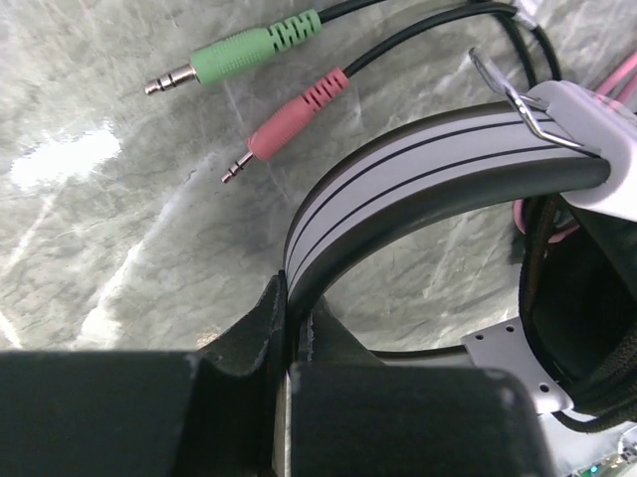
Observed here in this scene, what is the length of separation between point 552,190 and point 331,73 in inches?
2.62

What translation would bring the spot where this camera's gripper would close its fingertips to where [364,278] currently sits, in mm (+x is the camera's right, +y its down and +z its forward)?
(28, 0, 29)

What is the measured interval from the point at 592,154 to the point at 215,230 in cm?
11.0

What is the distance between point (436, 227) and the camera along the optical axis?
6.79 inches

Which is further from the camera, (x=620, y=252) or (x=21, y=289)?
(x=21, y=289)

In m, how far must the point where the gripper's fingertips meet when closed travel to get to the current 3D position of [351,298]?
0.043

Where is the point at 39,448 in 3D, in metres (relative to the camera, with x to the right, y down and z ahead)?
(-0.022, 0.016, 0.030)

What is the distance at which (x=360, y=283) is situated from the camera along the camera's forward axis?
180 millimetres

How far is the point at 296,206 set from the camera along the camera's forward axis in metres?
0.141

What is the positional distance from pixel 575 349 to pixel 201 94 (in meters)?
0.176

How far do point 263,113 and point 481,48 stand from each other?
7.4cm

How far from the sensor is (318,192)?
0.115 meters

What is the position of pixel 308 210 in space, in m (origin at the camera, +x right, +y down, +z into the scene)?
(-0.003, -0.009, 0.115)

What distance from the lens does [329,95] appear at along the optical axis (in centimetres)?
11.4

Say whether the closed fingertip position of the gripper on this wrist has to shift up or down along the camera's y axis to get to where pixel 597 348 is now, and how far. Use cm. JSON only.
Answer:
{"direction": "down", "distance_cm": 2.6}

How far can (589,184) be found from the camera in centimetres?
8.5

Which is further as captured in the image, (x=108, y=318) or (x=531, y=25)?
(x=108, y=318)

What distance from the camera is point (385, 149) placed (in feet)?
0.338

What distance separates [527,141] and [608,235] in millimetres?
41

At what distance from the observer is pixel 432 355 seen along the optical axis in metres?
0.195

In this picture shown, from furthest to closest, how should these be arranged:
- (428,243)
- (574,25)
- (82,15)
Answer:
1. (428,243)
2. (574,25)
3. (82,15)

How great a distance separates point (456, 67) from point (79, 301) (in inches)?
5.99

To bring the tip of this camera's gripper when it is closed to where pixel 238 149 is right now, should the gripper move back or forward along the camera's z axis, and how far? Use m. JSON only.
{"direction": "back", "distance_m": 0.028}

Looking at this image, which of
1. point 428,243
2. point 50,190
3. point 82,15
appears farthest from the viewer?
point 428,243

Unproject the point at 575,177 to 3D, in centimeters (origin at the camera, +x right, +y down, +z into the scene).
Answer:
(5.6, -1.4, 8.4)

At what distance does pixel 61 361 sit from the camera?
0.114ft
